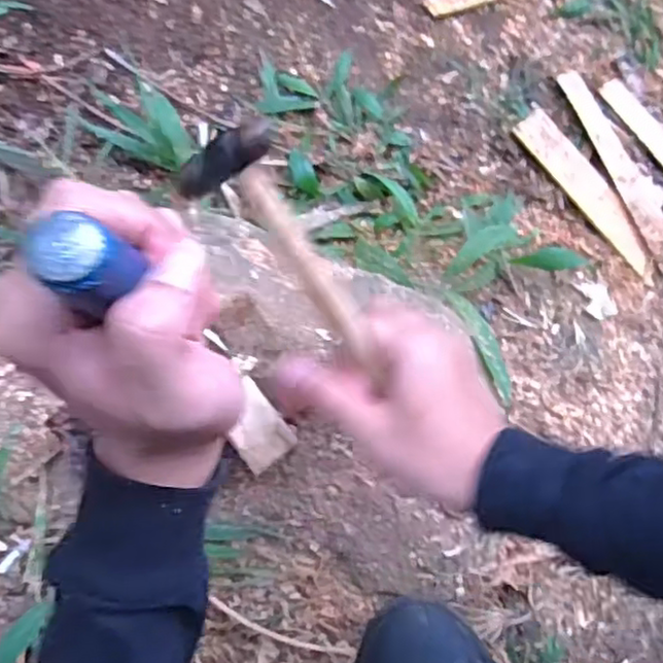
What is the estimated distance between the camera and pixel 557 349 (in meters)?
0.667

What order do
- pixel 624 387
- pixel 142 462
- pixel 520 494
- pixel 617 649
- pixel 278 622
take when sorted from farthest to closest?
pixel 624 387, pixel 617 649, pixel 278 622, pixel 520 494, pixel 142 462

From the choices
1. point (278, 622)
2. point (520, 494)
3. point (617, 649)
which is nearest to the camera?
point (520, 494)

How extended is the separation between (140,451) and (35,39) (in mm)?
598

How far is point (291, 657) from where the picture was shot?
0.491 meters

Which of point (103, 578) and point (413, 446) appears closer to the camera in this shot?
point (103, 578)

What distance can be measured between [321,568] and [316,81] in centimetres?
50.9

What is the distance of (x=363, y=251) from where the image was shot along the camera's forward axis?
0.682 metres

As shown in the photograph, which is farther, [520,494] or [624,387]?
[624,387]

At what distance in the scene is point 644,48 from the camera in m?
0.816

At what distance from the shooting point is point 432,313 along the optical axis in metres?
0.559

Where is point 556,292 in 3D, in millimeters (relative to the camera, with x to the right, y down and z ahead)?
(234, -40, 700)

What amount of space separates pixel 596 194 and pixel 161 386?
0.657 m

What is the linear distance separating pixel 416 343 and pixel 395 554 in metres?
0.204

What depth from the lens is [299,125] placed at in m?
0.750

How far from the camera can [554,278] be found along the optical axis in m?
0.710

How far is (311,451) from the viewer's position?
1.604 feet

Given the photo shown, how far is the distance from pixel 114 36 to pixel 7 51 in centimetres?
9.8

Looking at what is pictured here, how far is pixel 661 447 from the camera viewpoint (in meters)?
0.641

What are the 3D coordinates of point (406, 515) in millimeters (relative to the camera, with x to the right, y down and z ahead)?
(55, 130, 492)

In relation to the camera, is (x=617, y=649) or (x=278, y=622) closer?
(x=278, y=622)

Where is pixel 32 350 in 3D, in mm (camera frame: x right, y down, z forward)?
(-90, 6, 234)

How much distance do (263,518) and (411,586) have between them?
11.7 cm
